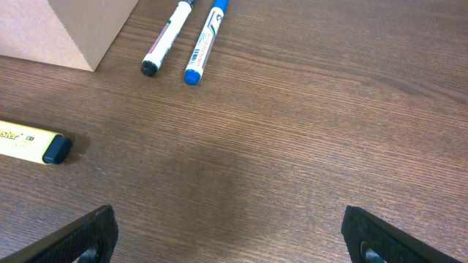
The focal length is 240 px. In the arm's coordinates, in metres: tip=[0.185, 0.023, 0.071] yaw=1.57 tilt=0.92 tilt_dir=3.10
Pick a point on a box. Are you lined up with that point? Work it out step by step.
Box: at (59, 32)
Spot straight below the gripper: (226, 234)
Gap right in the image ≈ -0.138 m
Gap up in the image ≈ 0.144 m
Image right, in the arm's axes = (cos(yaw), sin(yaw)) = (cos(1.57), sin(1.57)) = (0.001, 1.000)
Image up, in the arm's axes = (-sin(yaw), cos(yaw)) = (-1.000, 0.001)
Move = gap right × image right + gap up × image up = -0.138 × (0.001, 1.000) + 0.144 × (-1.000, 0.001) = (-0.144, -0.138) m
New position = tip + move = (0.185, 0.023) + (-0.144, -0.138) = (0.041, -0.115) m
Length of the move = √((-0.144)² + (-0.138)²) = 0.199 m
Lined up (within 0.02 m)? 0.199 ≥ 0.02, so no
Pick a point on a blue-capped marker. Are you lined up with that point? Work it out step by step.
Blue-capped marker: at (199, 58)
Spot straight below the gripper: (226, 234)
Gap right in the image ≈ -0.029 m
Gap up in the image ≈ 0.151 m
Image right, in the arm's axes = (cos(yaw), sin(yaw)) = (cos(1.57), sin(1.57)) = (0.001, 1.000)
Image up, in the arm's axes = (-sin(yaw), cos(yaw)) = (-1.000, 0.001)
Move = gap right × image right + gap up × image up = -0.029 × (0.001, 1.000) + 0.151 × (-1.000, 0.001) = (-0.151, -0.029) m
New position = tip + move = (0.185, 0.023) + (-0.151, -0.029) = (0.034, -0.006) m
Length of the move = √((-0.151)² + (-0.029)²) = 0.154 m
Lined up (within 0.02 m)? 0.154 ≥ 0.02, so no
